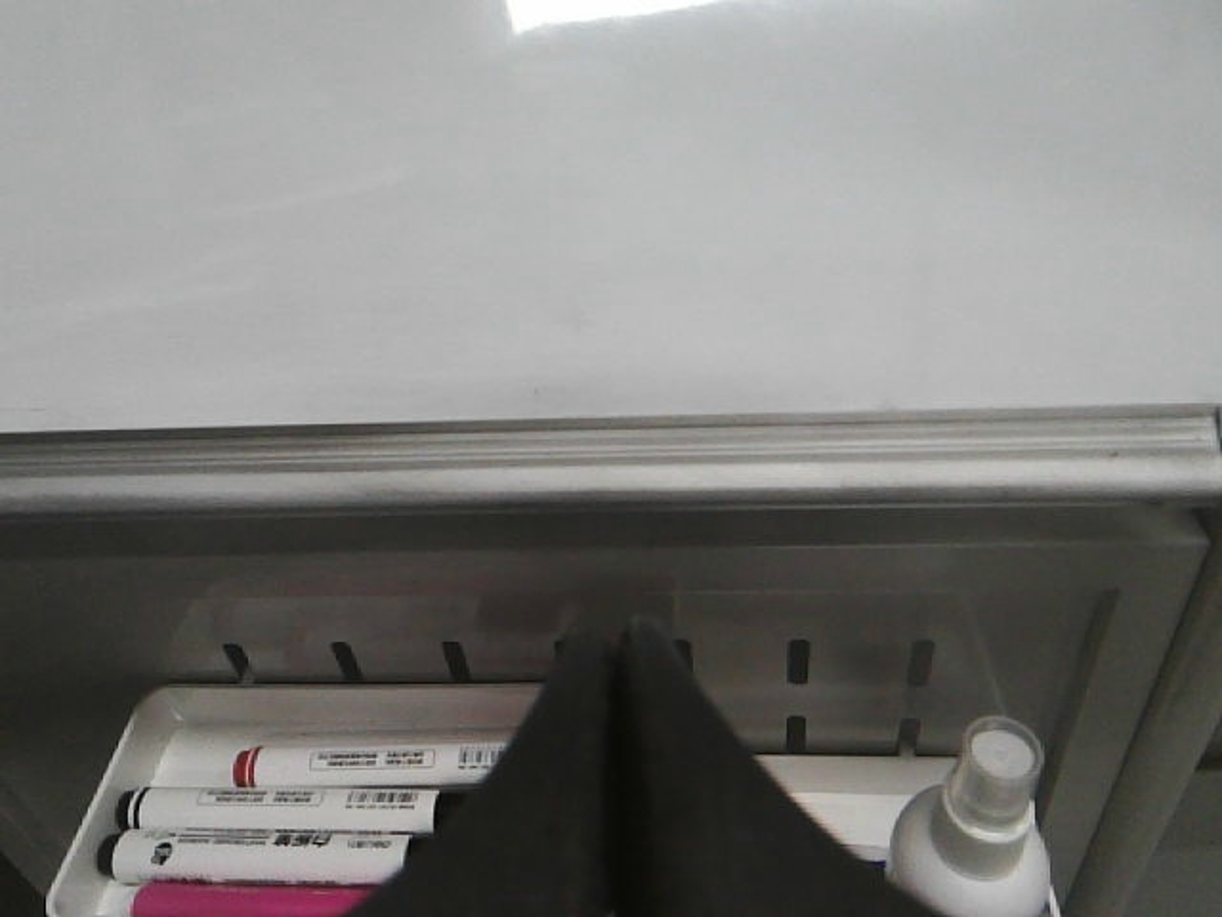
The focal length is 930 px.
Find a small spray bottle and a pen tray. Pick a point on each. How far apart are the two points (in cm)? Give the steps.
Small spray bottle: at (972, 833), depth ≈ 25.7 cm
Pen tray: at (113, 784), depth ≈ 32.6 cm
Offset in the image plane ≈ 27.1 cm
Depth offset = 32.6 - 25.7 = 6.9 cm
Distance = √(offset in the image plane² + depth offset²) = √(27.1² + 6.9²) = 28.0 cm
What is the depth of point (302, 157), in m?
0.23
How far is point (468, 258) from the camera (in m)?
0.23
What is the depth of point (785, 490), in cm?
23.7
